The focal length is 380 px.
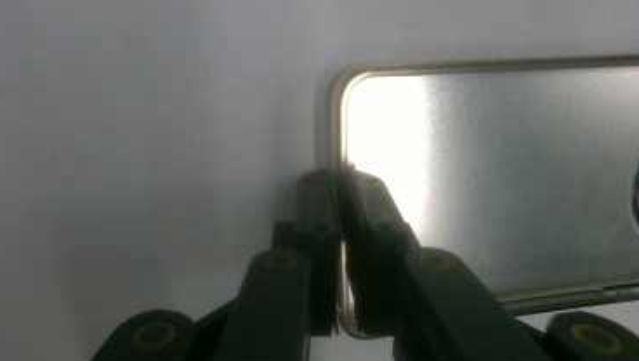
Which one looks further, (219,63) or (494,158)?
(494,158)

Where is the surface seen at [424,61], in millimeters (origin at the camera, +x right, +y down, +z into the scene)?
(29, -33, 105)

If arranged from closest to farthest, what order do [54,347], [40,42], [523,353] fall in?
1. [523,353]
2. [40,42]
3. [54,347]

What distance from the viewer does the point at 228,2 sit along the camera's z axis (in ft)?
0.299

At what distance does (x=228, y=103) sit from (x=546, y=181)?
0.104 meters

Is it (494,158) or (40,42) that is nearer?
(40,42)

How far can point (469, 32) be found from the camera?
106mm

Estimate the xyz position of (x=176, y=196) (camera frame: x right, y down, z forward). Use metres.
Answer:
(-0.040, 0.005, 0.103)

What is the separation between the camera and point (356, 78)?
0.334 feet

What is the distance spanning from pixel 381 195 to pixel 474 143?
49 mm

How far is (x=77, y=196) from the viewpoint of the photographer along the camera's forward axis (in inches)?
3.83

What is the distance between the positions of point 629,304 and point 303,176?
0.418 feet

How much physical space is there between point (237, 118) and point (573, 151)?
10.7cm

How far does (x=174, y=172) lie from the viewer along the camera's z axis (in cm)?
10.1

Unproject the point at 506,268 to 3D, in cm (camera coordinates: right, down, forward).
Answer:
(6.3, 3.0, 13.1)

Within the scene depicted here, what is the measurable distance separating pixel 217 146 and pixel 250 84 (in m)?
0.019

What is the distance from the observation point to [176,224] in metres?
0.105

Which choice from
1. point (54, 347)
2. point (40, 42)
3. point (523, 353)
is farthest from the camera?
point (54, 347)

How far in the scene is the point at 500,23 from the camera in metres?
0.107

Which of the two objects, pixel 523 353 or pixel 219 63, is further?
pixel 219 63

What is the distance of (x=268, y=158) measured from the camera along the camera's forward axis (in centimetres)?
10.5

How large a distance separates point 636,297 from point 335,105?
0.132 m

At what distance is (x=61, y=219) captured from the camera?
0.098 metres
